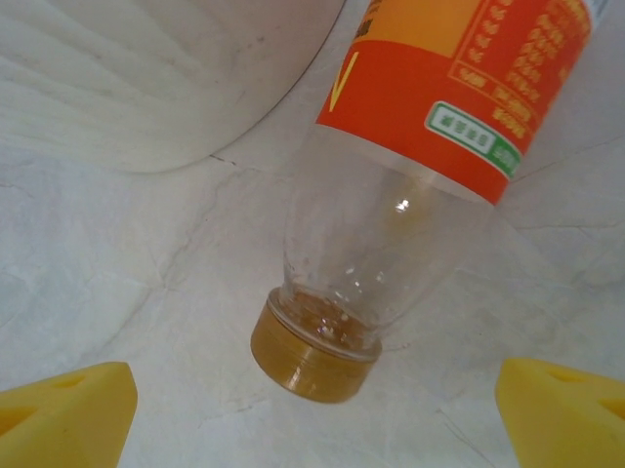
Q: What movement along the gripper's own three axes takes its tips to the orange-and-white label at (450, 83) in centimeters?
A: Right: 3.0 cm, up: 6.5 cm and forward: 2.2 cm
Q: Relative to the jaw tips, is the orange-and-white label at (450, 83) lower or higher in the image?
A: Higher
